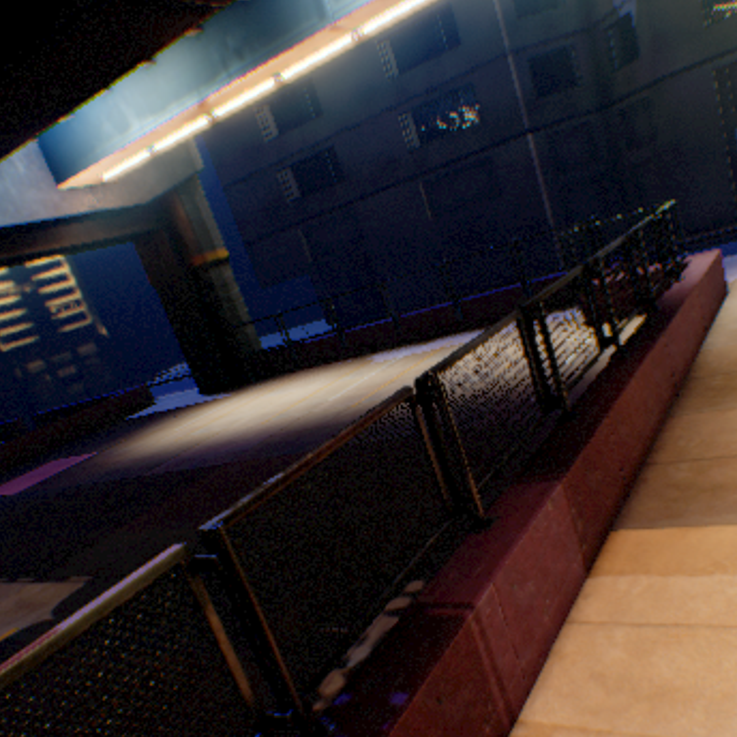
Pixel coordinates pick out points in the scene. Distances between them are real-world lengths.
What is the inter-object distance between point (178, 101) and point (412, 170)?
1605 centimetres

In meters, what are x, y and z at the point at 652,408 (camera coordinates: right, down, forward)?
(3.54, 0.51, 8.28)

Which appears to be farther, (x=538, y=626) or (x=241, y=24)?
(x=241, y=24)

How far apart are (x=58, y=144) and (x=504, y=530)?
20014 millimetres

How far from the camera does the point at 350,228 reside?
35629mm

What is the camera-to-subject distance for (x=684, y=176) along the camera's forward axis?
26620 millimetres

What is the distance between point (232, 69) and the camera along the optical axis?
56.0 feet

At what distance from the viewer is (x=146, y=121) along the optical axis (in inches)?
747

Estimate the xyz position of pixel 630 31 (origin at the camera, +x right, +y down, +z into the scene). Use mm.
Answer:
(10297, -12873, 27842)

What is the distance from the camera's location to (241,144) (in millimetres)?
37248

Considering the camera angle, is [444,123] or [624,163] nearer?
[624,163]

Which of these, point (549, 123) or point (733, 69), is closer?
point (733, 69)

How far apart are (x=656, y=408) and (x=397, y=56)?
27680 millimetres

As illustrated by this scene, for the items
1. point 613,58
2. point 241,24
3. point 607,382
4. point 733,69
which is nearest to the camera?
point 607,382

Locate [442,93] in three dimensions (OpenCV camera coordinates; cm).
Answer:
(330, -1148, 3080)

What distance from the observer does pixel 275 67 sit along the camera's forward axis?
1694 cm

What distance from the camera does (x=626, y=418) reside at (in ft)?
24.1

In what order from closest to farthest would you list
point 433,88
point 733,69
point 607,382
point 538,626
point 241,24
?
point 538,626
point 607,382
point 241,24
point 733,69
point 433,88

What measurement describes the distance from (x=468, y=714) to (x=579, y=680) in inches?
42.2

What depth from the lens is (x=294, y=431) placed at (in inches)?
617

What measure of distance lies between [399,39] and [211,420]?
65.8 feet

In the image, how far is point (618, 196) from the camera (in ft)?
99.7

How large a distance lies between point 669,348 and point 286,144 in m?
29.5
